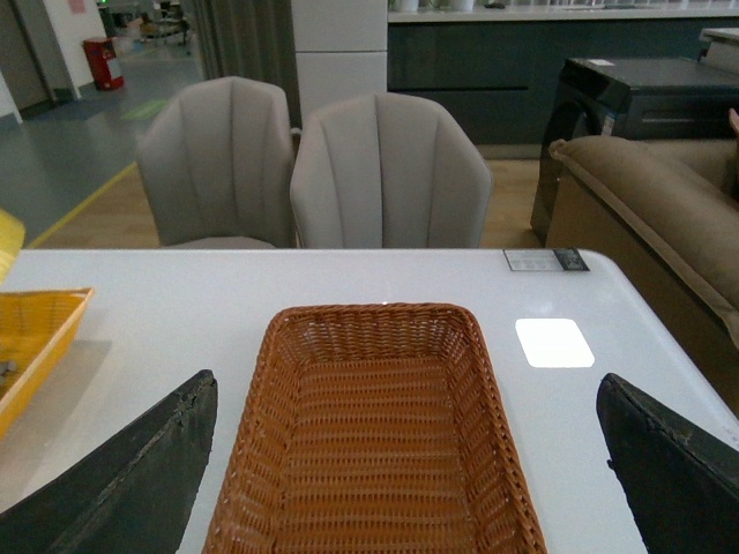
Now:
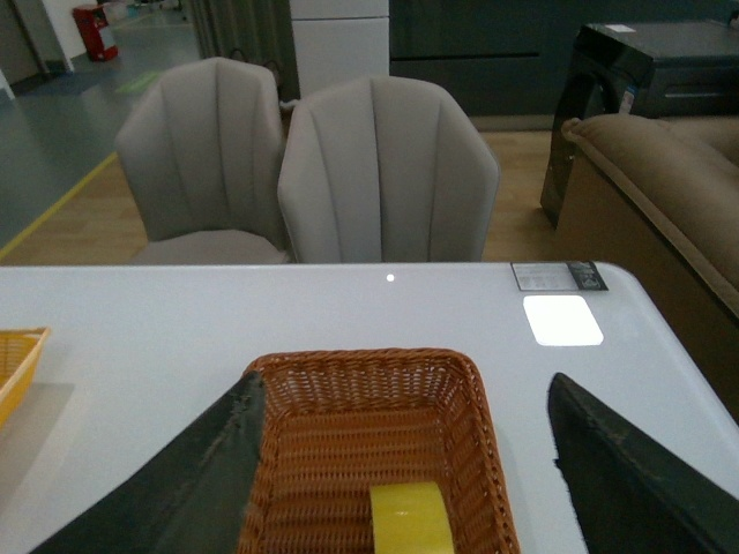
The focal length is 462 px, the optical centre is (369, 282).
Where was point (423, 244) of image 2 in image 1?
[422, 242]
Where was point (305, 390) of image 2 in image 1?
[324, 340]
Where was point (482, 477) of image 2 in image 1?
[481, 397]
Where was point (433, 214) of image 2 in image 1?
[431, 216]
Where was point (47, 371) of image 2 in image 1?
[88, 330]
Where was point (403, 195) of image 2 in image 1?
[404, 199]
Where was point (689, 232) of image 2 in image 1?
[665, 234]
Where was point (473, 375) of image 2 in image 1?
[472, 323]
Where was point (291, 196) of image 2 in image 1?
[302, 196]
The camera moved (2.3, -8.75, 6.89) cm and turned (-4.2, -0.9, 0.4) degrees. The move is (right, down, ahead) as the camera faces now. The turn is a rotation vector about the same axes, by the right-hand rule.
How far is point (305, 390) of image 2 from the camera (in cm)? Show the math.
In image 1: (324, 340)
Lens distortion: small
With the camera's turn undone = (324, 340) rotated by (4.2, 0.9, -0.4) degrees = (332, 306)
Parallax in y = 306 - 390 = -84 px
Pixels from centre = 306 - 282 = 24 px
Depth = (focal length · move down - pixels from centre · move ahead) / parallax = (462 · (-8.75) - 24 · 6.89) / (-84) = (-4042.5 - 165.36) / (-84) = -4207.86 / (-84) = 50.1 cm
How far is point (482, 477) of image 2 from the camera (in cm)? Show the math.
In image 1: (481, 397)
Lens distortion: small
With the camera's turn undone = (481, 397) rotated by (4.2, 0.9, -0.4) degrees = (488, 361)
Parallax in y = 361 - 477 = -116 px
Pixels from centre = 361 - 282 = 79 px
Depth = (focal length · move down - pixels from centre · move ahead) / parallax = (462 · (-8.75) - 79 · 6.89) / (-116) = (-4042.5 - 544.31) / (-116) = -4586.81 / (-116) = 39.5 cm
